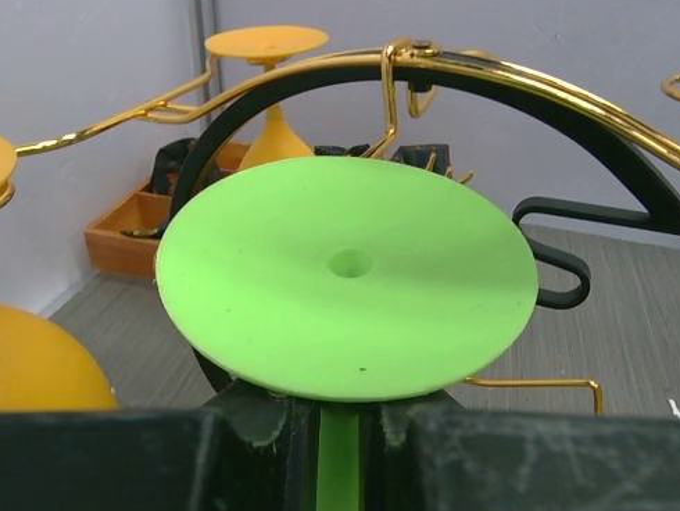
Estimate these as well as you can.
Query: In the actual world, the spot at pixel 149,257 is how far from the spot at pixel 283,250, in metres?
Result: 0.457
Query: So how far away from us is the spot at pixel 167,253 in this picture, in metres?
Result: 0.110
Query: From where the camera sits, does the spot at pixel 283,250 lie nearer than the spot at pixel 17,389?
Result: yep
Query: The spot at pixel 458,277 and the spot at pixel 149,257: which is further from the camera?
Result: spot at pixel 149,257
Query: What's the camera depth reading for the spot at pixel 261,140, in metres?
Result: 0.367
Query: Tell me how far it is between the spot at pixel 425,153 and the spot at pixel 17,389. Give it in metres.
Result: 0.488
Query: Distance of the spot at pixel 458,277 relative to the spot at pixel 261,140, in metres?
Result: 0.284
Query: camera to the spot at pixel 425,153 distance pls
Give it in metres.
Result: 0.611
